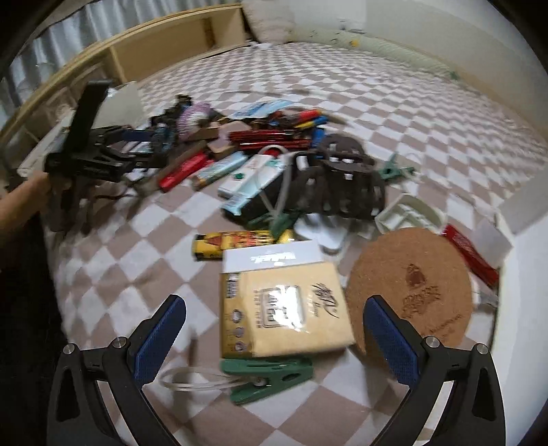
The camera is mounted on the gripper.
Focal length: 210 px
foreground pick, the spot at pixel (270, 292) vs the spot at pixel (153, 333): The spot at pixel (153, 333)
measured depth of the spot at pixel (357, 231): 16.6cm
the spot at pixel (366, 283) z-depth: 11.5cm
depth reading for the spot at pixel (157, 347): 7.4cm
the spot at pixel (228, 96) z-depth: 39.4cm
